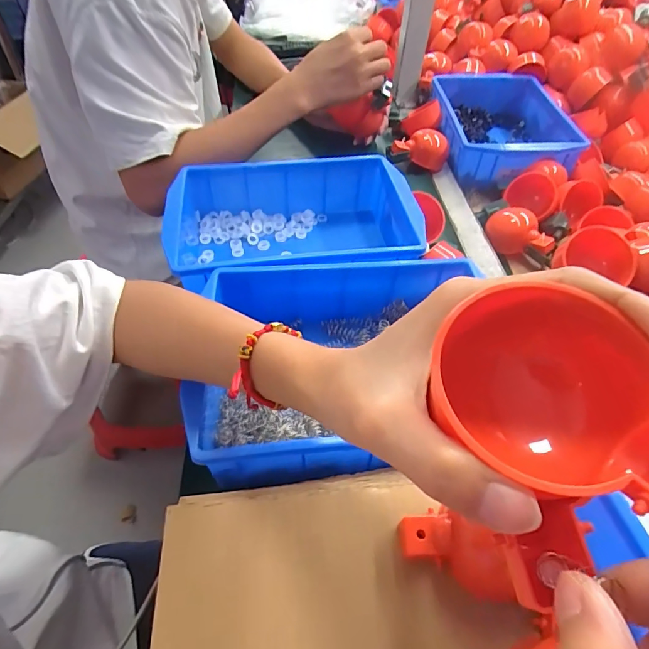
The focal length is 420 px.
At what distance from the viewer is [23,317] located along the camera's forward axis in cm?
23.8

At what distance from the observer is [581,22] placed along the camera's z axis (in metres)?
0.750

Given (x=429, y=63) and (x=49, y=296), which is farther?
(x=429, y=63)

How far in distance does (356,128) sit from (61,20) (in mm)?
392

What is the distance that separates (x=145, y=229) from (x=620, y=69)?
2.620 ft

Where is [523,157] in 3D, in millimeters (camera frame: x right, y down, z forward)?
(277, -232, 586)

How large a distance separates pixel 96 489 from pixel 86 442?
0.387 ft

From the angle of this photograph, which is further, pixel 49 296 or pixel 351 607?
pixel 49 296

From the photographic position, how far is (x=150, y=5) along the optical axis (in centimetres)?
46.3

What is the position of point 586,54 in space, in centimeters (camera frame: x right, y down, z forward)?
(46.5, -47.9, 74.7)

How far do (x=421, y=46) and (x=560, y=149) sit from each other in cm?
38.4

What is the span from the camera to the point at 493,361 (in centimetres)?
15.0

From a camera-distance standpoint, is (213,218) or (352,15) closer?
(213,218)

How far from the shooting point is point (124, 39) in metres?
0.467

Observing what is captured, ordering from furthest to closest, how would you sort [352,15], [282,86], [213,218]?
[352,15] → [282,86] → [213,218]

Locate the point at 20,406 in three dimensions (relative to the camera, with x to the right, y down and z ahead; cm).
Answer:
(-18.4, 5.0, 25.6)

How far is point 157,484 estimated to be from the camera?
1085 millimetres

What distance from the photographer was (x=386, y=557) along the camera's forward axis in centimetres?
23.7

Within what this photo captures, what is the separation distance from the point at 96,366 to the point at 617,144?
78.2cm

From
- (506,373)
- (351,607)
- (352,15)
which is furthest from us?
(352,15)

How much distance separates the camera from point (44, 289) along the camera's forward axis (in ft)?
0.857

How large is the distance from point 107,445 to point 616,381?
112.6cm

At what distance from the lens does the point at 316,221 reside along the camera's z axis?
53.3 centimetres
